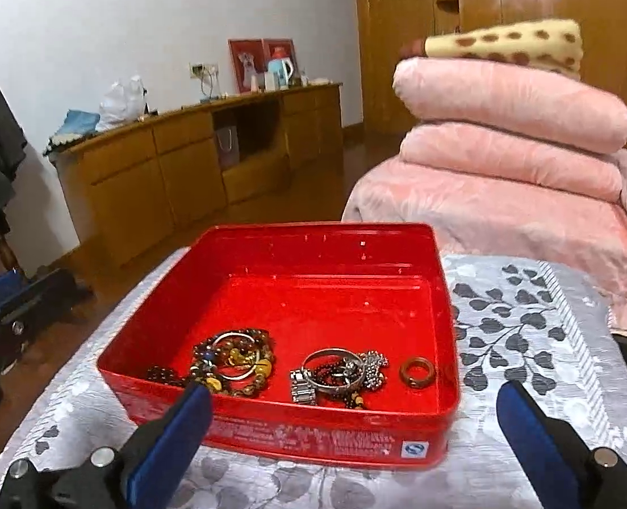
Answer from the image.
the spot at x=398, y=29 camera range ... 3181 mm
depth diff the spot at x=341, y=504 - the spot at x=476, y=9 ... -2122 mm
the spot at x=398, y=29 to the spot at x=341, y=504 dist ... 4095 mm
